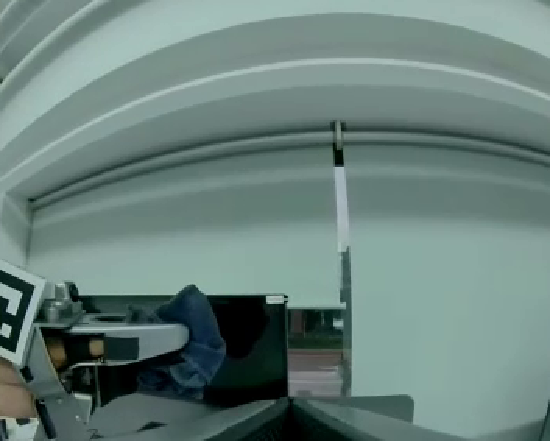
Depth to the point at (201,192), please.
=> 88.4 cm.
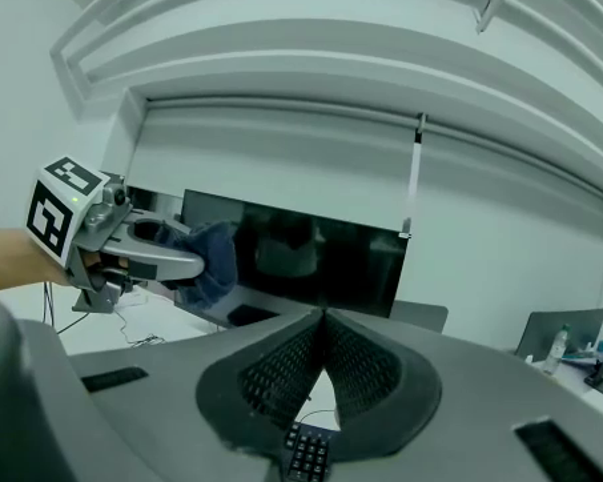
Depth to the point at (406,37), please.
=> 49.5 cm.
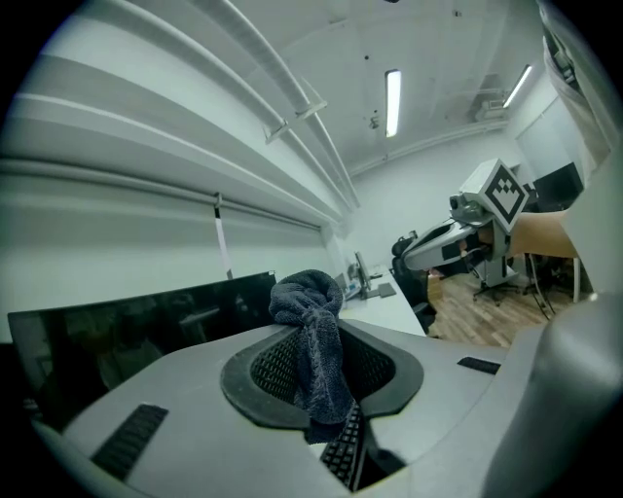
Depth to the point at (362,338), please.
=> 7.8 cm.
